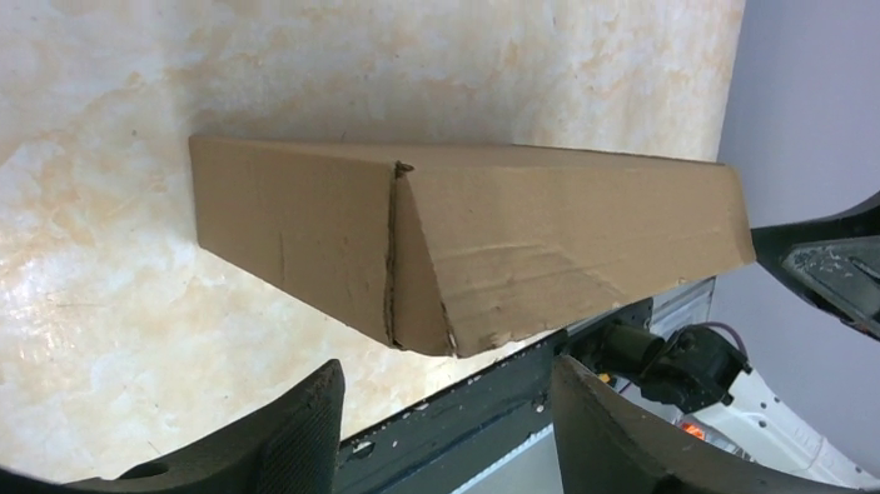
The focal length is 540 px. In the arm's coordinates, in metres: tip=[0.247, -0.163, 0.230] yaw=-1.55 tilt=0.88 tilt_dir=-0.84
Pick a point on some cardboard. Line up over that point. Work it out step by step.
Cardboard: pixel (458, 247)
Spot straight below the gripper: (187, 236)
Offset right in the image ~ 0.025 m
Offset up in the image ~ 0.026 m (measured parallel to the ground, though from here the point appears below the landing spot)
Image right, in the arm's axes = (cos(yaw), sin(yaw)) = (cos(-1.55), sin(-1.55)) = (0.021, -1.000)
Image up, in the arm's axes = (-sin(yaw), cos(yaw)) = (1.000, 0.021)
Move = offset right * image right + offset up * image up = 0.025 * (0.021, -1.000) + 0.026 * (1.000, 0.021) = (0.027, -0.024) m
New position = tip + move = (0.247, -0.163) + (0.027, -0.024) = (0.274, -0.187) m
Length of the move = sqrt(0.027**2 + (-0.024)**2) = 0.036 m
Lined up to begin with (within 0.02 m)? 0.036 >= 0.02, so no
